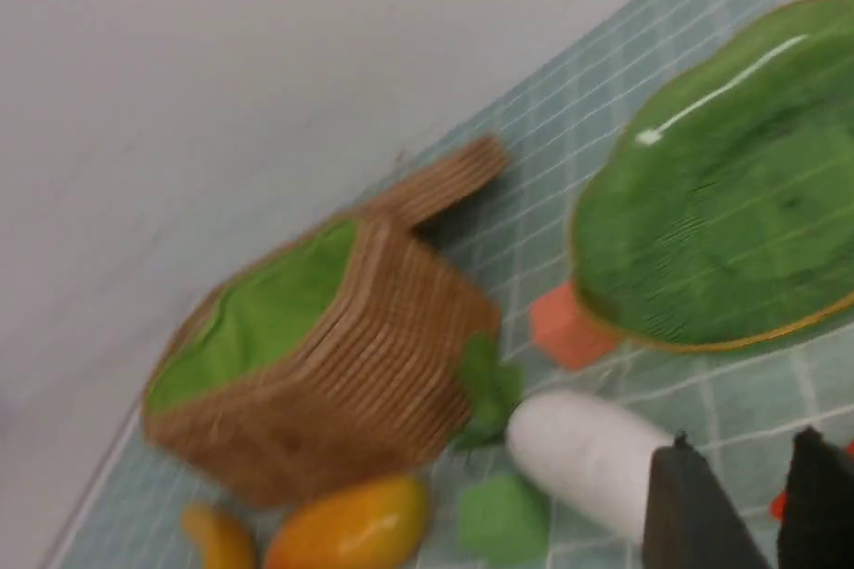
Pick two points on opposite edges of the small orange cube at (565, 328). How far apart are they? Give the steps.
Real size ≈ 5.0 cm
Edges: (539, 297), (594, 361)
Size in the image = √((594 - 539)² + (361 - 297)²) = 84 px
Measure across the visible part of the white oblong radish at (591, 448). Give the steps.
Real size ≈ 5.2 cm
Edges: (565, 502), (613, 404)
Size in the image = √((613 - 565)² + (502 - 404)²) = 109 px
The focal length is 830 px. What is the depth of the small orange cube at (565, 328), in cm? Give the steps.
Depth = focal length × real size / size in the image = 830 × 5.0 / 84 = 49.4 cm
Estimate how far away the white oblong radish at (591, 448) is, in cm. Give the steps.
Depth = focal length × real size / size in the image = 830 × 5.2 / 109 = 39.6 cm
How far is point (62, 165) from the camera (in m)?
0.969
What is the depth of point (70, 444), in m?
1.123
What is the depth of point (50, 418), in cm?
121.4
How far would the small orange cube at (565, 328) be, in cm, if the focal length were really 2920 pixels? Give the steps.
Depth = focal length × real size / size in the image = 2920 × 5.0 / 84 = 173.8 cm
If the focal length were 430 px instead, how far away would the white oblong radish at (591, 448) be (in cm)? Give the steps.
Depth = focal length × real size / size in the image = 430 × 5.2 / 109 = 20.5 cm
